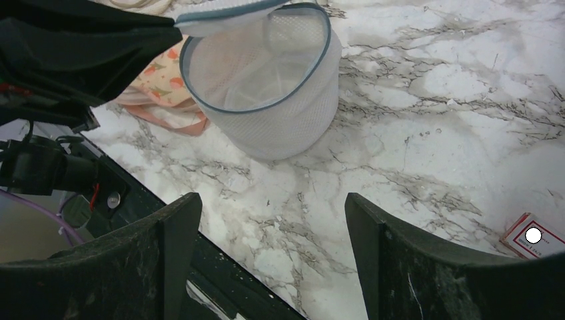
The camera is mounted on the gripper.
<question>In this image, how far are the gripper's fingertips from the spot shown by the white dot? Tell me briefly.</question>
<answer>27.8 centimeters from the fingertips.</answer>
